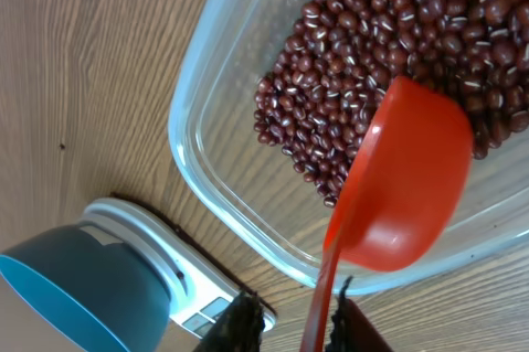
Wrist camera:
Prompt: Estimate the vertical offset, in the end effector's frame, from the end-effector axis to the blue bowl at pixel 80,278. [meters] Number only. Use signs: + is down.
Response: 0.109

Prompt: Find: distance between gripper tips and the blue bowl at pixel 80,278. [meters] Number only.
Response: 0.252

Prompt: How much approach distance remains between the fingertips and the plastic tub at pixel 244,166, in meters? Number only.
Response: 0.165

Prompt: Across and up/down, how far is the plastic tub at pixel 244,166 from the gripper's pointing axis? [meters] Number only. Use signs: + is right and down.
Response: -0.042, 0.022

